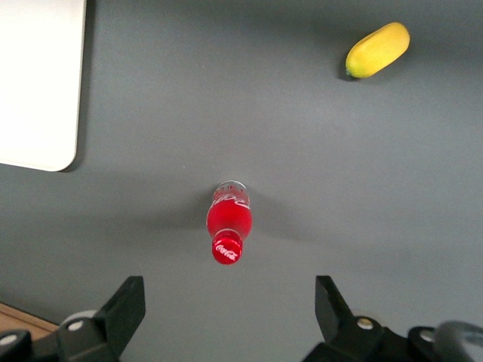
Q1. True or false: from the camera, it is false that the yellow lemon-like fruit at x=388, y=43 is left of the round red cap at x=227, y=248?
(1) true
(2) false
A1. (1)

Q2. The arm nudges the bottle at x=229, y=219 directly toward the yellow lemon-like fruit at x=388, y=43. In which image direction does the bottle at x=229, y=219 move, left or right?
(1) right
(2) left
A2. (1)

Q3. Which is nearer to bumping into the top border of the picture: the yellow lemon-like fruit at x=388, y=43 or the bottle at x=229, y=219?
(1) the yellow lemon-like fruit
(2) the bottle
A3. (1)

